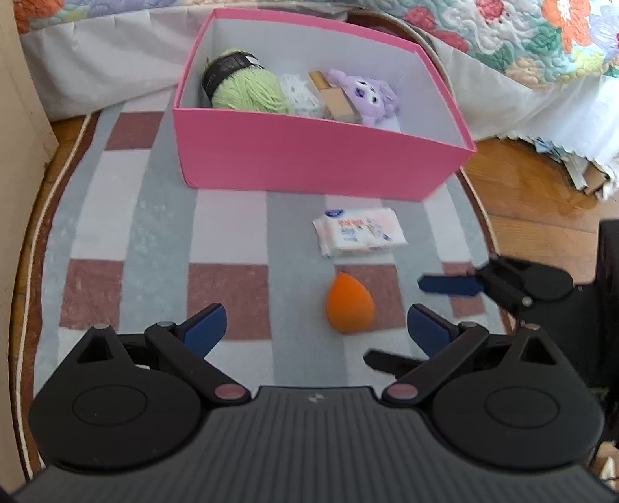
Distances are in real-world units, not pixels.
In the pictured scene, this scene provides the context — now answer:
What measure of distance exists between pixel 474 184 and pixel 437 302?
23.1 cm

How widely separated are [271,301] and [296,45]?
0.32 m

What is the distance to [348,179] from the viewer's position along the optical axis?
28.9 centimetres

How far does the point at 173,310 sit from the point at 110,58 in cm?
31.6

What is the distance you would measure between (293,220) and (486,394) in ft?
0.83

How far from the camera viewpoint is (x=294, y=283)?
263 millimetres

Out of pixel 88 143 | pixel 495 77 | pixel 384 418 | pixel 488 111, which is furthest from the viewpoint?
pixel 488 111

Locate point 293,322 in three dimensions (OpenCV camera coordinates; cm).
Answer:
(-1.4, 6.1, 24.8)

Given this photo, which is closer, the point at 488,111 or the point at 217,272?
the point at 217,272

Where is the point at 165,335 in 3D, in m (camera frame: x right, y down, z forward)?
(-0.045, 0.027, 0.082)

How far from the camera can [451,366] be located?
0.07 metres

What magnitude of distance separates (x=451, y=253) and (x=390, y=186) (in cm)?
11.3

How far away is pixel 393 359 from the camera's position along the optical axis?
0.17 m

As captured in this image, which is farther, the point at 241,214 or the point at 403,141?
the point at 241,214

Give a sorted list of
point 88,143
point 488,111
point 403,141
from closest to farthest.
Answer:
point 403,141 < point 88,143 < point 488,111

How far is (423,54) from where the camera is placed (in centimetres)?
30.9

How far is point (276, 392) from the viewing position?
2.43 inches

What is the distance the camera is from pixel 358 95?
1.111 feet

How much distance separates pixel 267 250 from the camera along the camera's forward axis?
270 millimetres

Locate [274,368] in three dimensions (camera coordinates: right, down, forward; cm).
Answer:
(-2.9, 9.7, 22.8)

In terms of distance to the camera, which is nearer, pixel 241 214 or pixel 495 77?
pixel 241 214

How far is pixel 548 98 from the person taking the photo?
344 millimetres

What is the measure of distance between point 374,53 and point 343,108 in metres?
0.11
